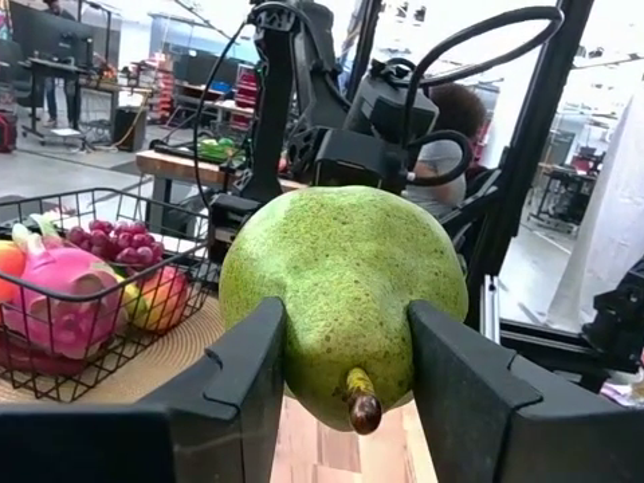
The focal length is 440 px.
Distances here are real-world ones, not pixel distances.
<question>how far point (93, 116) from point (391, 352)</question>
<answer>My estimate is 6033 mm.</answer>
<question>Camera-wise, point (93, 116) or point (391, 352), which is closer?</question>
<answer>point (391, 352)</answer>
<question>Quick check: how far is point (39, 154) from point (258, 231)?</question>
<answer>It's about 5223 mm.</answer>
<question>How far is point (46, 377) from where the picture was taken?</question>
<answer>Close to 397 mm.</answer>
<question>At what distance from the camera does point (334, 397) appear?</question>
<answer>96 mm.</answer>
